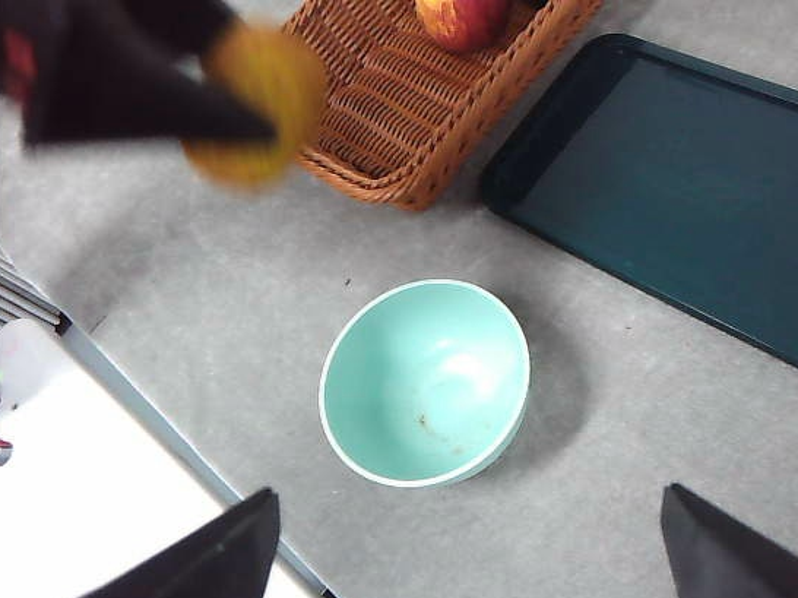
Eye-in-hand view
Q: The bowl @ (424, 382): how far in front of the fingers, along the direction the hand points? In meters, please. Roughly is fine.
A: 0.27 m
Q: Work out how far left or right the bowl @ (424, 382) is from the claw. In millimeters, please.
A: left: 29 mm
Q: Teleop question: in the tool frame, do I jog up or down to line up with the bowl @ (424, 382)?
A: down
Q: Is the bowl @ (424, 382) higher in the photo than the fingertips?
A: yes
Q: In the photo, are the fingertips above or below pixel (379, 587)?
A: above
